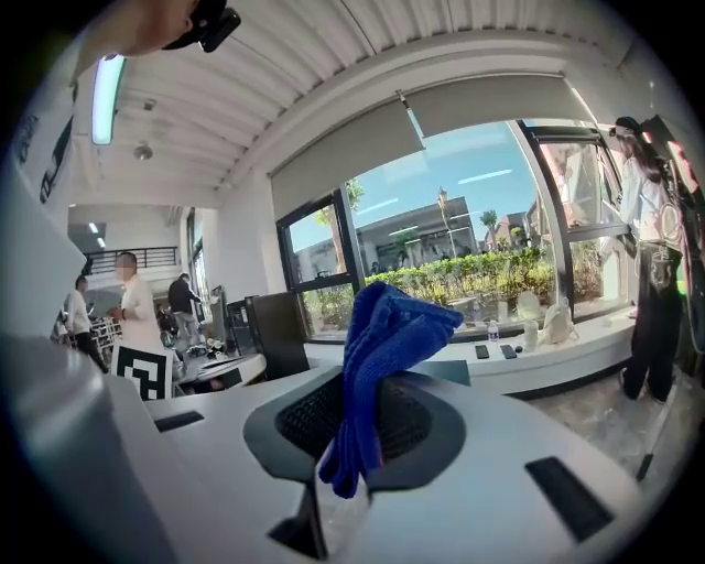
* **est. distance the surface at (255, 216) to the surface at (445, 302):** 216 centimetres
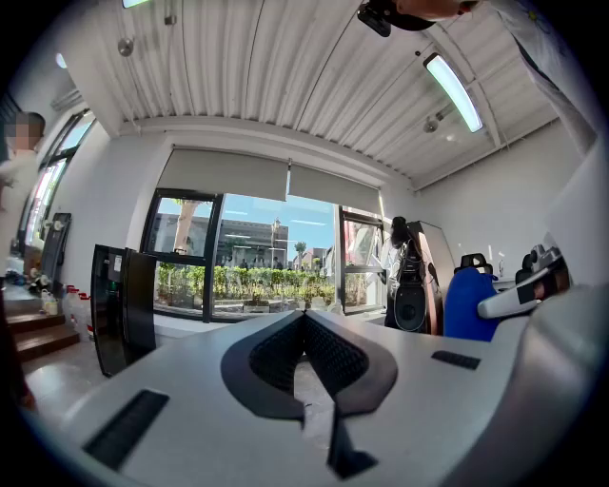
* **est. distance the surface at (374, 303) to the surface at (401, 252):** 139 centimetres
